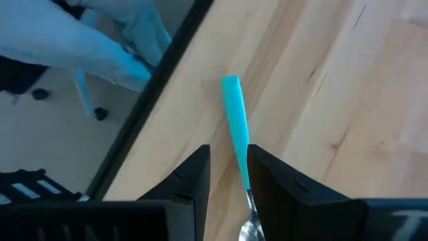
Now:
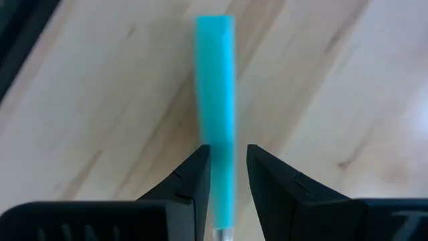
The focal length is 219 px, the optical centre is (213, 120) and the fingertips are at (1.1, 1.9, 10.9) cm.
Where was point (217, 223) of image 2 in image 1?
[245, 185]
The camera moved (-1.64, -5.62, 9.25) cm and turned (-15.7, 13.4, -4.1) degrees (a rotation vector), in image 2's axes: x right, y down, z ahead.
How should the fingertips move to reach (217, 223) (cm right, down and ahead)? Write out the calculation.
In image 1: (245, 185)
Lens distortion: small
Without the rotation = (245, 185) rotated by (15.7, -13.4, 4.1) degrees = (191, 123)
Disparity in y = 123 − 223 = -100 px
Pixels from centre = 123 − 120 = 3 px
Depth = (focal length × move down − pixels from centre × move ahead) ÷ disparity = (219 × (-5.62) − 3 × 9.25) ÷ (-100) = (-1230.78 − 27.75) ÷ (-100) = -1258.53 ÷ (-100) = 12.6 cm
Right of the camera = (x − centre x) × depth ÷ focal length = (217 − 213) × 12.6 ÷ 219 = 0.2 cm
Down from the camera = (y − centre y) × depth ÷ focal length = (223 − 120) × 12.6 ÷ 219 = 5.9 cm
From the fingertips = (right, down, depth) − fingertips = (0.2, 5.9, 12.6) − (1.1, 1.9, 10.9) = (-0.9, 4.0, 1.7) cm
Would closing now pinch that exact spot? no
